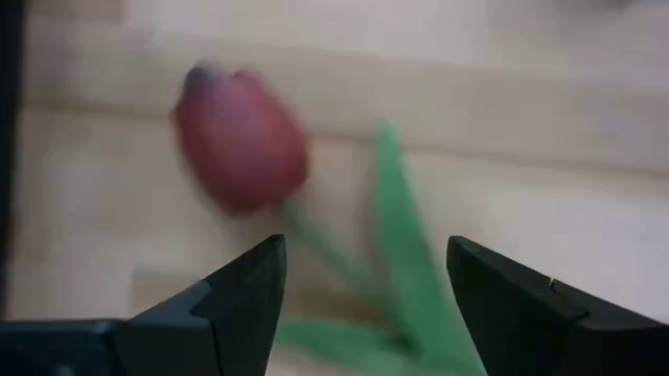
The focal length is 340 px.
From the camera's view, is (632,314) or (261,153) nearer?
(632,314)

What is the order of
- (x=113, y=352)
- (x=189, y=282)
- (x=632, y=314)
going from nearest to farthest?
(x=113, y=352) → (x=632, y=314) → (x=189, y=282)

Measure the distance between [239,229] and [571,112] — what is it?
0.154 metres

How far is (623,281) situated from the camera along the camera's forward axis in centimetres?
16.4

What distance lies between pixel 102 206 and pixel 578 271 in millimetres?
212

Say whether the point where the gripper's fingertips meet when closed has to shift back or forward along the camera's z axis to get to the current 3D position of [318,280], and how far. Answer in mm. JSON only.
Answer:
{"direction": "forward", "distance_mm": 36}

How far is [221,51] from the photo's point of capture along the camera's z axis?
0.429 ft

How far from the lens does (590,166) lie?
0.507 feet

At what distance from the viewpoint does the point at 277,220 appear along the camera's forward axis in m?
0.141

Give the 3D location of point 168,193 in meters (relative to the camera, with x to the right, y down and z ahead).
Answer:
(-0.067, 0.001, 0.134)

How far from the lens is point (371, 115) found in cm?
14.0

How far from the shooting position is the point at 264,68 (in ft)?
0.437

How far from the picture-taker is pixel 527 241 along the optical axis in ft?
0.509

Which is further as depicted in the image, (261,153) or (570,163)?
(570,163)

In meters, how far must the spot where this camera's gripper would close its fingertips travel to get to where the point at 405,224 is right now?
0.040

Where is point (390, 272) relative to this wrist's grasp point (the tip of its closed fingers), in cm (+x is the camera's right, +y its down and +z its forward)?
(1.3, 1.6, 3.7)

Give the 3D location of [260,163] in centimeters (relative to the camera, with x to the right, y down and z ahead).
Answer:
(-2.6, -0.9, 11.4)

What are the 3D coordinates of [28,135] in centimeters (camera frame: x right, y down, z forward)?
(-11.6, -2.1, 12.6)

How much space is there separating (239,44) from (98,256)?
0.332ft

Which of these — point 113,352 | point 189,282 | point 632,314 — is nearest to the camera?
point 113,352

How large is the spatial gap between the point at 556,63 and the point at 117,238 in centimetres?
19.9

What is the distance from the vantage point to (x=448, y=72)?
14.2 centimetres

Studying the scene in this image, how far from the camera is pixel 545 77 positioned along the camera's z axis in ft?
0.483

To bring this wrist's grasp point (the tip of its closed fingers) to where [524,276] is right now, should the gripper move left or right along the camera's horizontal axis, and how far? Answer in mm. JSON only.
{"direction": "right", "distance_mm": 32}

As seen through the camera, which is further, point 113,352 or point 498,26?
point 498,26

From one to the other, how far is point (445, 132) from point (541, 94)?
47 mm

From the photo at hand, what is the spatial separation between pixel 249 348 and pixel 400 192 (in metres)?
0.091
